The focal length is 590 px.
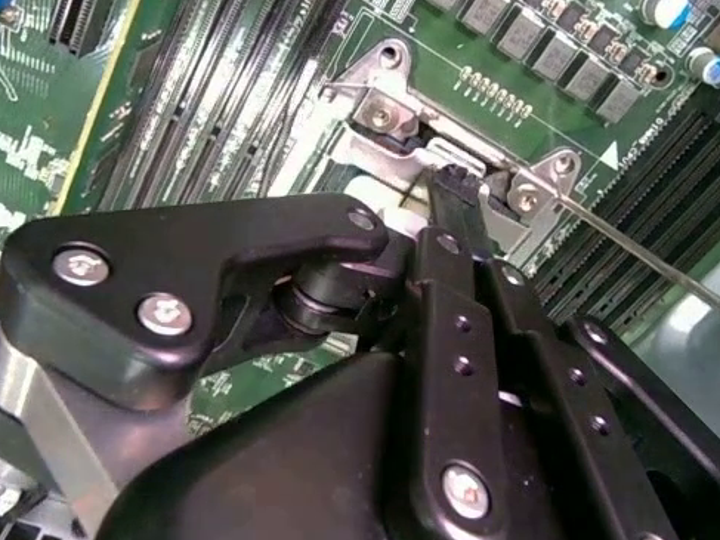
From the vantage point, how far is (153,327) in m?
0.070

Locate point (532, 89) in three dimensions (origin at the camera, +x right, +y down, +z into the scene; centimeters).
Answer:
(4.4, -4.6, 14.6)

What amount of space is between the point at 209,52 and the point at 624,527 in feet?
0.429

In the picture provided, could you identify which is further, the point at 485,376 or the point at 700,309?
the point at 700,309

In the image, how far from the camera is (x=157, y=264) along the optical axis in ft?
0.261

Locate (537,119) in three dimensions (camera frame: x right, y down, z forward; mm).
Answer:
(47, -40, 150)

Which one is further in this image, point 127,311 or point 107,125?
point 107,125

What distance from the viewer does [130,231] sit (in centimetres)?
8.2

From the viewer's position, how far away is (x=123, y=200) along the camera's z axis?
6.47 inches

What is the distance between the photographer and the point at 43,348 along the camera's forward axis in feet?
0.230

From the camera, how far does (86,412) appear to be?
0.069m

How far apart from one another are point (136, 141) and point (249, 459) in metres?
0.115

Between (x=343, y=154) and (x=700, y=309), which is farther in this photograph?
(x=700, y=309)

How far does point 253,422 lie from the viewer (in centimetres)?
6.9

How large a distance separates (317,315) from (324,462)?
0.149ft

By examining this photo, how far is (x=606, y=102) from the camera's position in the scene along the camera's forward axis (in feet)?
0.459

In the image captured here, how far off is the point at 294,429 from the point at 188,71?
0.350ft

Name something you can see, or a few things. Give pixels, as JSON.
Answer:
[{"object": "thin wire locking lever", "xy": [663, 272]}]
